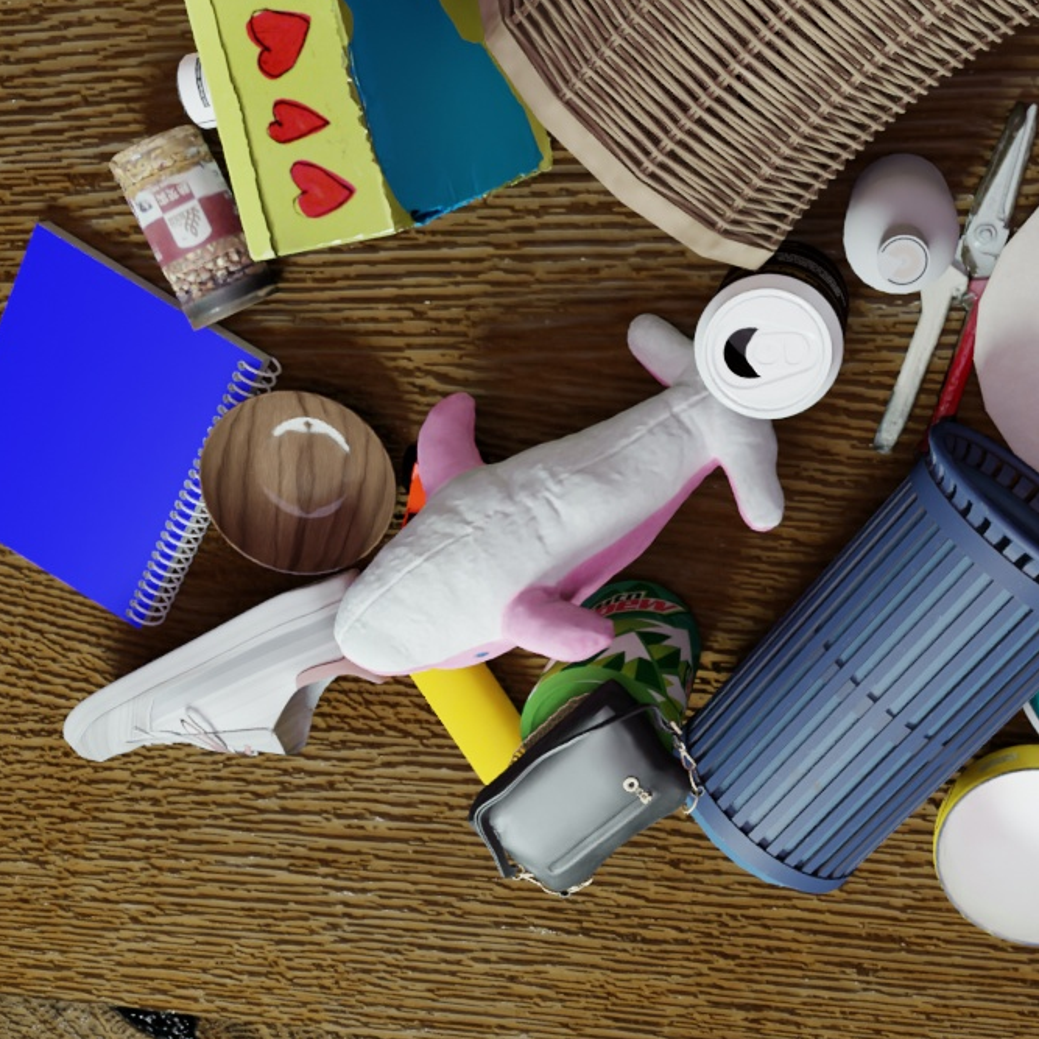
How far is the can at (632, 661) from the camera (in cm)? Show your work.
Endpoints: (530, 691), (691, 690)
True size ≈ 9.2 cm
Apparent size = √((691 − 530)² + (691 − 690)²) = 161 px
Focal length ≈ 1430 px
Depth = focal length × true size / apparent size = 1430 × 9.2 / 161 = 81.7 cm
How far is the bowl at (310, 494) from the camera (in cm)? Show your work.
Endpoints: (201, 482), (396, 482)
True size ≈ 11.9 cm
Apparent size = 396 − 201 = 195 px
Depth = focal length × true size / apparent size = 1430 × 11.9 / 195 = 87.3 cm
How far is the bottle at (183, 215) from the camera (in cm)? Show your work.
Endpoints: (149, 137), (238, 311)
True size ≈ 11.3 cm
Apparent size = √((238 − 149)² + (311 − 137)²) = 195 px
Depth = focal length × true size / apparent size = 1430 × 11.3 / 195 = 82.9 cm
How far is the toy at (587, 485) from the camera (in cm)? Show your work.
Endpoints: (341, 655), (709, 391)
True size ≈ 25.4 cm
Apparent size = √((709 − 341)² + (655 − 391)²) = 453 px
Depth = focal length × true size / apparent size = 1430 × 25.4 / 453 = 80.2 cm
